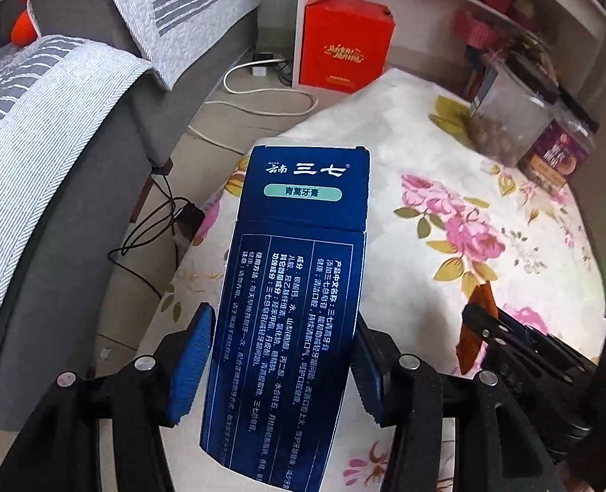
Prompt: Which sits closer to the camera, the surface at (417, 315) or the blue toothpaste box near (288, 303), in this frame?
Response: It looks like the blue toothpaste box near (288, 303) is nearer.

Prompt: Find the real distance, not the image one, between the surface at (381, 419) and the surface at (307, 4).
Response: My estimate is 89.5 centimeters.

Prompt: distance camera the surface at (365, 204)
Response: I'd say 11.0 centimeters.

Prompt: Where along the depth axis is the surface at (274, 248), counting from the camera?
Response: Somewhere near 11.2 centimeters.

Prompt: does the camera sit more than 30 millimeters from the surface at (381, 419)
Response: Yes

